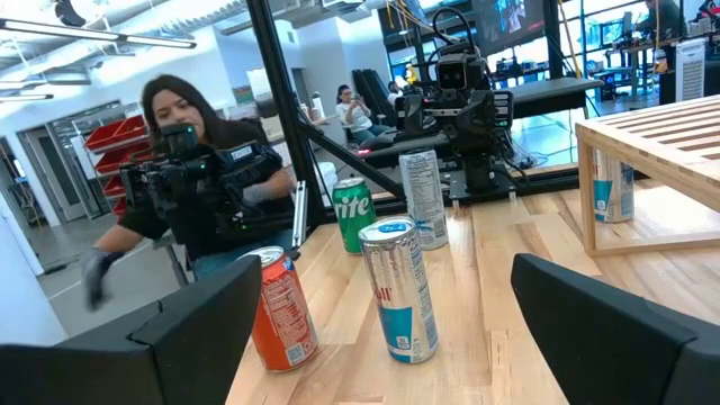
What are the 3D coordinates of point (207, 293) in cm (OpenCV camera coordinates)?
(-3.3, 1.9, 7.9)

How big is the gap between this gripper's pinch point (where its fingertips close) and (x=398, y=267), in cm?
21.7

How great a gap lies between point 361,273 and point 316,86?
4635 mm

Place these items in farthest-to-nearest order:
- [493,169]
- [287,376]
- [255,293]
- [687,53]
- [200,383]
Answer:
[687,53]
[493,169]
[287,376]
[255,293]
[200,383]

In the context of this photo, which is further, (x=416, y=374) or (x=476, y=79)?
(x=476, y=79)

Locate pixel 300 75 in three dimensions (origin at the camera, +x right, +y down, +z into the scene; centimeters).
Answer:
(-74.5, -169.5, 482.2)

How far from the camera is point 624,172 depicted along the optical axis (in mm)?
501

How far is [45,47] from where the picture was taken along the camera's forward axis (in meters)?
4.494

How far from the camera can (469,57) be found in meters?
0.558

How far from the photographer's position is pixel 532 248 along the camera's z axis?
50.9cm

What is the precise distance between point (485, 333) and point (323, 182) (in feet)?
1.797

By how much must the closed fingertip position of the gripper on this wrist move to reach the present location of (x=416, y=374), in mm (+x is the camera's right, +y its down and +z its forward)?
(45, 140, 234)

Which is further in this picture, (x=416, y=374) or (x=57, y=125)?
(x=57, y=125)

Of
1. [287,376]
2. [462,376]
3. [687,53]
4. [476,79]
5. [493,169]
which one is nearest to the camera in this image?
[462,376]

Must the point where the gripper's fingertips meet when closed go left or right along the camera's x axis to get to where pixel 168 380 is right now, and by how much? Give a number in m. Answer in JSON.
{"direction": "left", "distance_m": 0.043}

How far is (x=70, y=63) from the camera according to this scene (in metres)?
4.611

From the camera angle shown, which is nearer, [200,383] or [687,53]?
[200,383]

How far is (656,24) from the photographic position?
3.658 meters

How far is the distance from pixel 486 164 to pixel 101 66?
5.618 metres

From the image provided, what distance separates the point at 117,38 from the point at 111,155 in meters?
1.437

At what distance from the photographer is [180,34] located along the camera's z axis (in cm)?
485.7

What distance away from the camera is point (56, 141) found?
4618 mm

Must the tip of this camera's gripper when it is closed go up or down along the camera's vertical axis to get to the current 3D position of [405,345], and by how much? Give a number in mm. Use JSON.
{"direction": "down", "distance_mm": 115}

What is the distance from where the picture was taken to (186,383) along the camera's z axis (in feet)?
0.225

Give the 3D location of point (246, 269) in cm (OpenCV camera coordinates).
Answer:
(-2.8, 1.7, 9.5)

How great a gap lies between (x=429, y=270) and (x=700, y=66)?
364.8 cm
